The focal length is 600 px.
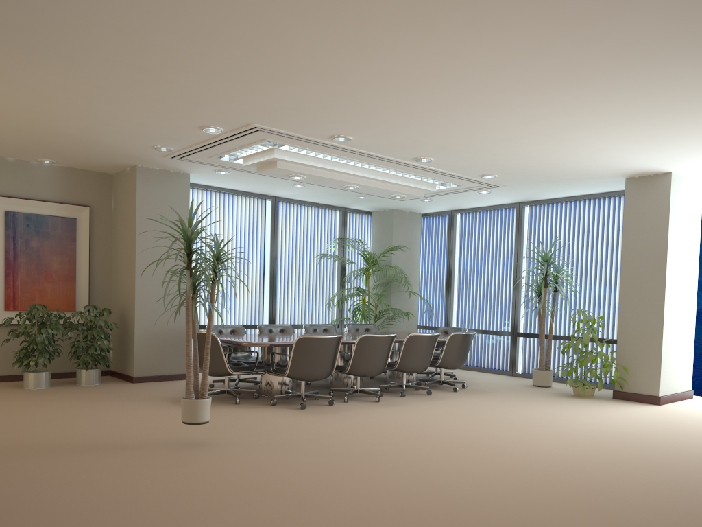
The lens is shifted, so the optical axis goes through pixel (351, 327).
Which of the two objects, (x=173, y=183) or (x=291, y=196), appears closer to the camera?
(x=173, y=183)

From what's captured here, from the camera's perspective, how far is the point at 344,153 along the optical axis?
730 cm

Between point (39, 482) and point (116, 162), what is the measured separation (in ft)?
18.0

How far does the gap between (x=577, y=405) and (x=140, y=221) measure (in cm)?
638

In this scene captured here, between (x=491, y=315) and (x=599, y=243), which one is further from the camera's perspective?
(x=491, y=315)

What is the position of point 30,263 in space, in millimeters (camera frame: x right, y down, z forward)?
(-4441, -896, 8376)

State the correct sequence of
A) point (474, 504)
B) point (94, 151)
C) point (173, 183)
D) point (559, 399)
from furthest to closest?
1. point (173, 183)
2. point (559, 399)
3. point (94, 151)
4. point (474, 504)

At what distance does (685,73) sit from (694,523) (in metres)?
3.25

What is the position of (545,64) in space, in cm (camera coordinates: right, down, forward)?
(143, -194, 445)

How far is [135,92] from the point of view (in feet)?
17.5

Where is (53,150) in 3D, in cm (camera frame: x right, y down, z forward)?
(-378, -225, 767)

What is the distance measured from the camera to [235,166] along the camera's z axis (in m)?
8.27

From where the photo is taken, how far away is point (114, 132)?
6725mm

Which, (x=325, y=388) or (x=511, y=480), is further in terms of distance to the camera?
(x=325, y=388)

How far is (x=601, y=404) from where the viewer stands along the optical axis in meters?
7.89

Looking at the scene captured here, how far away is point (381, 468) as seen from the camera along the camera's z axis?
4587mm

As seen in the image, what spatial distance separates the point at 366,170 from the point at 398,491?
5280mm

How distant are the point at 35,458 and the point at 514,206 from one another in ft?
28.2

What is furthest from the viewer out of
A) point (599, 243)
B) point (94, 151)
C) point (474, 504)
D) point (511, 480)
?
point (599, 243)

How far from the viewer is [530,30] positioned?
3.91 meters

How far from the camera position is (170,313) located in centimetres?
882

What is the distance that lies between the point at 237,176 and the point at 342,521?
6.67 metres

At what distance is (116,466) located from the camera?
4.42 metres
